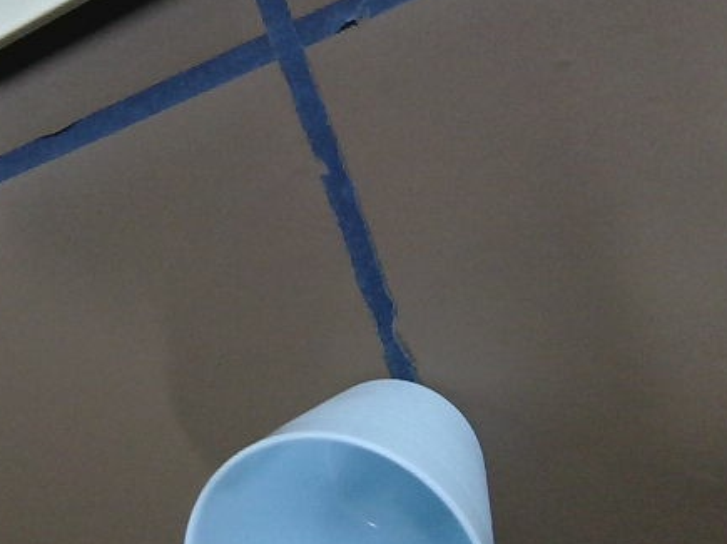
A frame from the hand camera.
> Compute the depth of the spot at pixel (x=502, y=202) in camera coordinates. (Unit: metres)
0.246 metres
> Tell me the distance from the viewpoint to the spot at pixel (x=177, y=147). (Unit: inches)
10.5 inches
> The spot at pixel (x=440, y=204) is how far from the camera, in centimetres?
25.0 centimetres
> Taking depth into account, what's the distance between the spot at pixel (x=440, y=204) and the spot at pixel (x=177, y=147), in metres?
0.094 metres
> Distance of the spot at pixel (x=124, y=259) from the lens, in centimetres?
27.9 centimetres
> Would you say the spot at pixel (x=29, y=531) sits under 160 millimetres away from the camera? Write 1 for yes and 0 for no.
0
